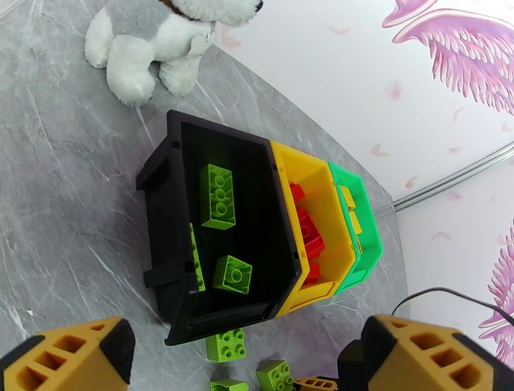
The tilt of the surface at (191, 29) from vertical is 19 degrees.
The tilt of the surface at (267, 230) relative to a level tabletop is 90 degrees.
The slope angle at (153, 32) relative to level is 76 degrees.
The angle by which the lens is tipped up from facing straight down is 51 degrees.
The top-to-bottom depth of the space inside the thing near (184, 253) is 7.5 centimeters.
